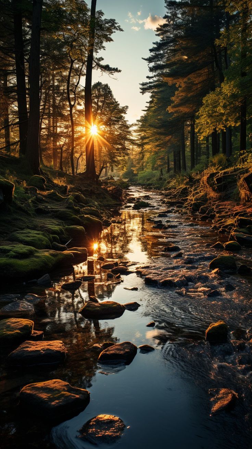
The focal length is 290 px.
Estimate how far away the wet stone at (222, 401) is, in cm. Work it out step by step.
Endpoints: (233, 390), (211, 414)
True span ≈ 31.7 cm
Span in pixels = √((233 - 211)² + (414 - 390)²) = 33 px
Depth = focal length × true span / span in pixels = 290 × 31.7 / 33 = 278.6 cm
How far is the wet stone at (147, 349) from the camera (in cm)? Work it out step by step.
Endpoints: (139, 351), (154, 348)
True span ≈ 19.7 cm
Span in pixels = √((154 - 139)² + (351 - 348)²) = 15 px
Depth = focal length × true span / span in pixels = 290 × 19.7 / 15 = 380.9 cm
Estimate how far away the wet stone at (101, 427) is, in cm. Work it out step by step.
Endpoints: (78, 432), (125, 426)
True span ≈ 40.7 cm
Span in pixels = √((125 - 78)² + (432 - 426)²) = 47 px
Depth = focal length × true span / span in pixels = 290 × 40.7 / 47 = 251.1 cm
